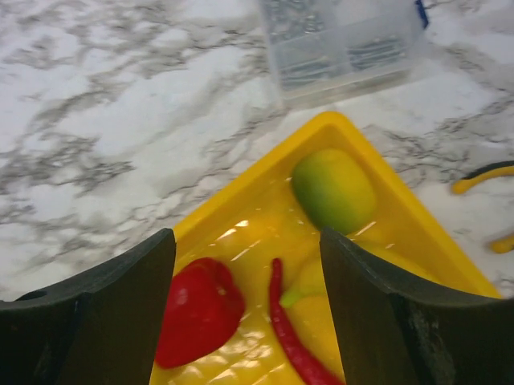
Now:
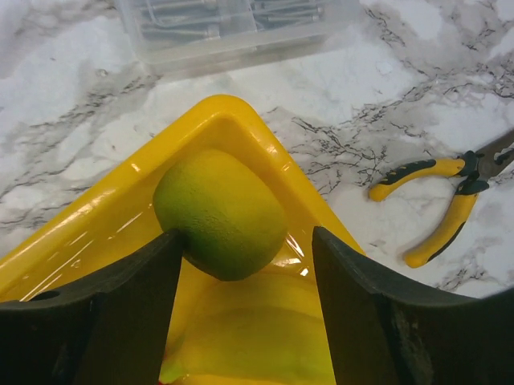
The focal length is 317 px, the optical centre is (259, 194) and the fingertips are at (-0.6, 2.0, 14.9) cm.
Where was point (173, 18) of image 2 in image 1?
[301, 72]
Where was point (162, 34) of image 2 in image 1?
[293, 83]
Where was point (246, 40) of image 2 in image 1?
[346, 79]
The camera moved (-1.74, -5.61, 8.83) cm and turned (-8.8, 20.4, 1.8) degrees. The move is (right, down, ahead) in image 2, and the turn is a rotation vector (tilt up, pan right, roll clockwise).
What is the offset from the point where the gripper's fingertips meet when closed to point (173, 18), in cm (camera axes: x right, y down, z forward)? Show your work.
Match in image 1: (301, 72)
Lens distortion: small
Corrected for the turn = (301, 72) rotated by (8.8, -20.4, -1.8) degrees = (180, 9)
Parallax in y = 9 − 18 = -9 px, too small to triangulate
Depth ≈ 19.7 cm
Right of the camera ≈ -5.4 cm
Down from the camera ≈ -11.1 cm
Offset = (right, down, depth) − fingertips = (-5.4, -11.1, 19.7) − (-0.6, 2.0, 14.9) = (-4.8, -13.1, 4.8) cm
Is that point where the fingertips would close? no
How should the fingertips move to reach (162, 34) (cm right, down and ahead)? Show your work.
Match in image 1: (293, 83)
Lens distortion: small
Corrected for the turn = (293, 83) rotated by (8.8, -20.4, -1.8) degrees = (172, 21)
Parallax in y = 21 − 34 = -13 px
Pixels from centre = 21 − 194 = -173 px
Depth = (focal length × move down − pixels from centre × move ahead) / parallax = (317 × (-5.61) − (-173) × 8.83) / (-13) = (-1778.37 − (-1527.59)) / (-13) = -250.78 / (-13) = 19.3 cm
Right of the camera = (x − centre x) × depth / focal length = (162 − 259) × 19.3 / 317 = -5.9 cm
Down from the camera = (y − centre y) × depth / focal length = (34 − 194) × 19.3 / 317 = -9.7 cm
Offset = (right, down, depth) − fingertips = (-5.9, -9.7, 19.3) − (-0.6, 2.0, 14.9) = (-5.3, -11.7, 4.4) cm
Is that point where the fingertips would close? no
